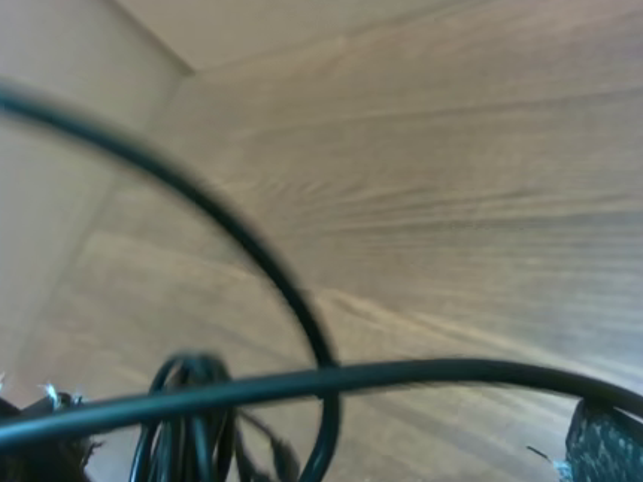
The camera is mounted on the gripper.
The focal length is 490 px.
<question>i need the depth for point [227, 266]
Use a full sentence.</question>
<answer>Measured from the camera, point [227, 266] is 0.602 metres away.</answer>
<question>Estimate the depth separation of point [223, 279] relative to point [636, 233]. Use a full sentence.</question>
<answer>Along the viewing axis, point [223, 279] lies beyond point [636, 233] by 0.280 metres.</answer>
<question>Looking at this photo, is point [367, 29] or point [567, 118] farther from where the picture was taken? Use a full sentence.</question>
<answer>Of point [367, 29] and point [567, 118], the one sitting further away is point [367, 29].</answer>
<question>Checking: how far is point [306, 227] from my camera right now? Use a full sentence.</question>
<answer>In camera coordinates, point [306, 227] has a depth of 0.542 metres.</answer>
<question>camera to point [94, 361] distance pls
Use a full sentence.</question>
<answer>Point [94, 361] sits 0.705 metres from the camera.</answer>
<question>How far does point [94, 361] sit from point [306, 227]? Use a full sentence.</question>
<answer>The straight-line distance between point [306, 227] and point [94, 361] is 0.400 metres.</answer>
